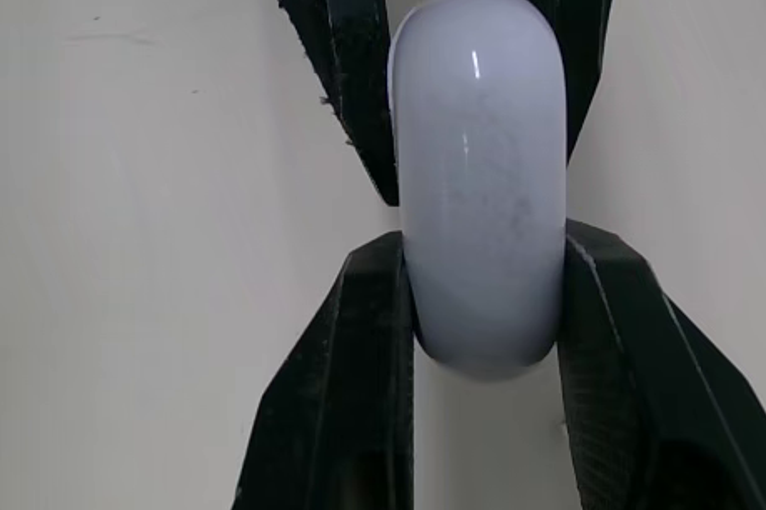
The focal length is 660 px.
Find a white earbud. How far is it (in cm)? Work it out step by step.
Pixel: (476, 67)
Opposite edges: (399, 182), (564, 182)
Size in the image = 564 − 399 = 165 px
Physical size ≈ 2.0 cm
Depth = focal length × physical size / size in the image = 660 × 2.0 / 165 = 8.0 cm
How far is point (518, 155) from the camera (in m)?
0.07
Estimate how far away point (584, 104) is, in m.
0.09
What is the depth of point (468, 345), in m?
0.08
